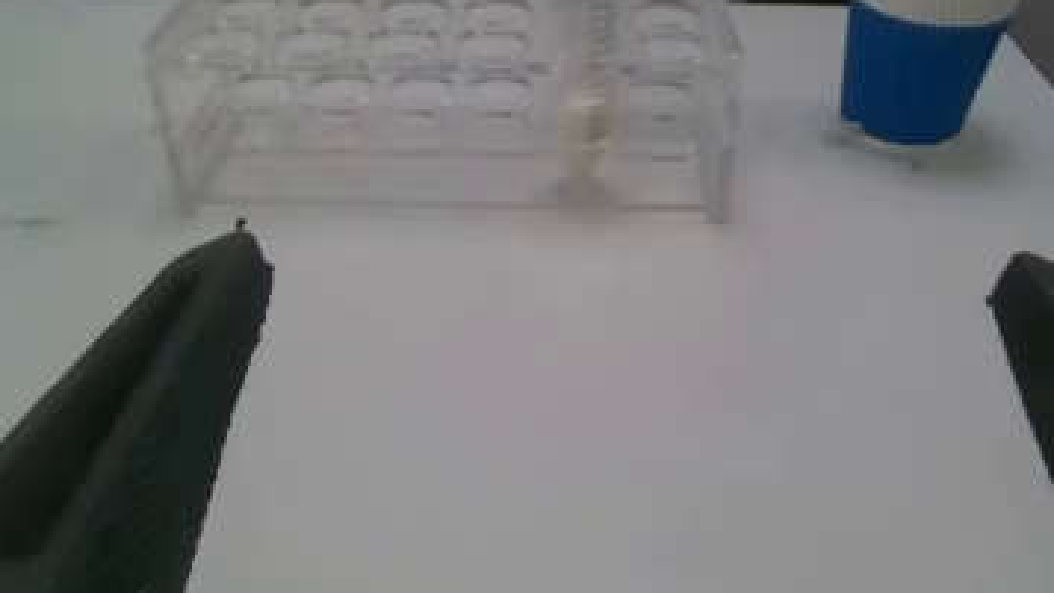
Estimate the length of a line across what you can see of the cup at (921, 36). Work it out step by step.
Actual size ≈ 6.4 cm
Edges: (847, 30), (997, 43)
Apparent size = √((997 - 847)² + (43 - 30)²) = 151 px
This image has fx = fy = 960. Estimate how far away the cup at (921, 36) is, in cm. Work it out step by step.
Distance from the camera = focal length · actual size / apparent size = 960 · 6.4 / 151 = 40.7 cm
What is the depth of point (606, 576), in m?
0.276
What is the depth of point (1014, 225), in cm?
41.7
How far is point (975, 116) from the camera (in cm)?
49.3
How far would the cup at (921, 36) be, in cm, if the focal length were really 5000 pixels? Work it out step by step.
Distance from the camera = focal length · actual size / apparent size = 5000 · 6.4 / 151 = 211.9 cm
